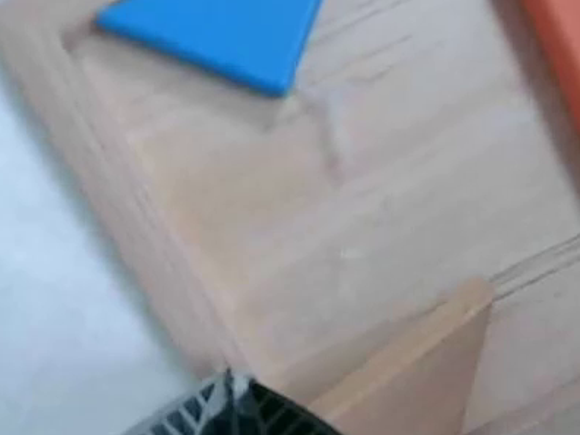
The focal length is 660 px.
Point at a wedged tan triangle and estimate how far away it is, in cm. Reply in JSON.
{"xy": [413, 374], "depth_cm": 12.6}
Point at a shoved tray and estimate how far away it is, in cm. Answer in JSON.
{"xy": [97, 148], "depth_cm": 11.6}
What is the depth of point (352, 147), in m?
0.119
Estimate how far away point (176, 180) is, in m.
0.120
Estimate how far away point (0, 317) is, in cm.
12.3
